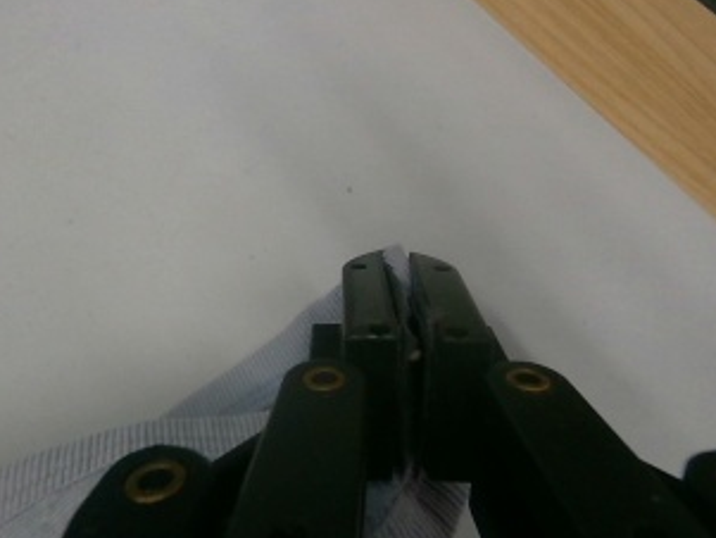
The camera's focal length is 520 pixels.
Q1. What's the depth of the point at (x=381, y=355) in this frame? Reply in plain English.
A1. That's 8.0 cm.

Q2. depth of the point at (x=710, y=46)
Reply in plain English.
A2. Roughly 20.9 cm from the viewpoint.

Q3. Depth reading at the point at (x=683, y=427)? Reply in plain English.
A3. Close to 11.4 cm.

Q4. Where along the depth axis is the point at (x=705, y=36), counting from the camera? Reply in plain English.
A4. Roughly 21.1 cm from the viewpoint.

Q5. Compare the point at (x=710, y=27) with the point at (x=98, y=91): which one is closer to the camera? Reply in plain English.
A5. Should be the point at (x=98, y=91).

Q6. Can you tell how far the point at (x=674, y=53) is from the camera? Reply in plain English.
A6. Maybe 20.6 cm.

